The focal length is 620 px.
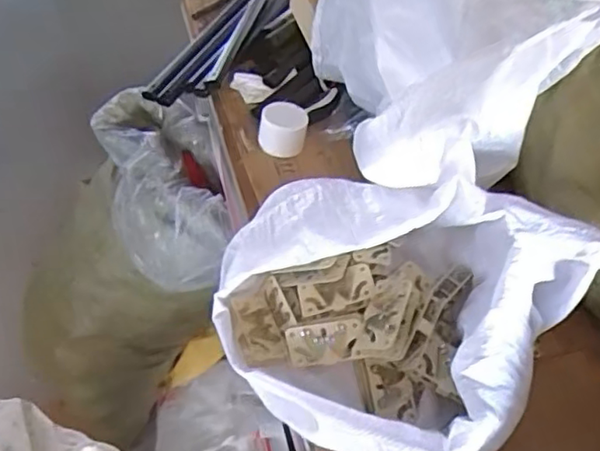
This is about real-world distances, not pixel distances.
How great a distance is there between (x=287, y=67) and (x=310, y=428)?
24.24 inches

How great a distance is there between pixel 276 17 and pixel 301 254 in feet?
1.96

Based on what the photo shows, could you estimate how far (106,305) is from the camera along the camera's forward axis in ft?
4.17

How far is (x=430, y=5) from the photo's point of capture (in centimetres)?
59.1

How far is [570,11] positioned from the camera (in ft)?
1.69

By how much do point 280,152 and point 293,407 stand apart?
43.8 cm

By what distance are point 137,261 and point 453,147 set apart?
790 millimetres

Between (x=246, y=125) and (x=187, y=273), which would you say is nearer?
(x=246, y=125)

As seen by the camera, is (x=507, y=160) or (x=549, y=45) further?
(x=507, y=160)

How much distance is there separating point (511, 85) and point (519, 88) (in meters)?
0.01

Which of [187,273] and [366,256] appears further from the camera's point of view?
[187,273]

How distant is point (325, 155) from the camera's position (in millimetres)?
867

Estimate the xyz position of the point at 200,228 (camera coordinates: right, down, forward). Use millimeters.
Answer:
(-186, 7, 1146)

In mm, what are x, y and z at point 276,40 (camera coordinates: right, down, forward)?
(-39, -302, 1009)

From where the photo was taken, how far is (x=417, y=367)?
23.61 inches

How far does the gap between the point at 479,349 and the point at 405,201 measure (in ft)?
0.59

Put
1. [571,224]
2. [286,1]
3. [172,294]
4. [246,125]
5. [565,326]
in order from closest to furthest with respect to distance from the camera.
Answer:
1. [571,224]
2. [565,326]
3. [246,125]
4. [286,1]
5. [172,294]

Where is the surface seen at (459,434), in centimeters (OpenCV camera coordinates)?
(12.3, 16.1, 47.4)

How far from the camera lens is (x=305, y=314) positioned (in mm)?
640

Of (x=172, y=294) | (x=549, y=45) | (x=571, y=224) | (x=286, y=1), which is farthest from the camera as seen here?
(x=172, y=294)

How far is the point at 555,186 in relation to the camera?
2.332 ft

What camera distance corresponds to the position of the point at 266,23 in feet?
3.55

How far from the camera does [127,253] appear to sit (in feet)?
4.06
